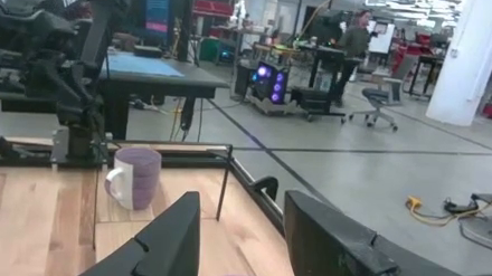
<question>How wide must the gripper open to fit around the purple mug near (132, 179)? I need it in cm. Answer in a sentence.</question>
<answer>From the image, the width of the purple mug near (132, 179) is estimated at 9.2 cm.</answer>
<question>distance camera the purple mug near (132, 179)
I need it in cm. Answer in a sentence.</question>
<answer>By my estimate, the purple mug near (132, 179) is 65.3 cm from the camera.</answer>
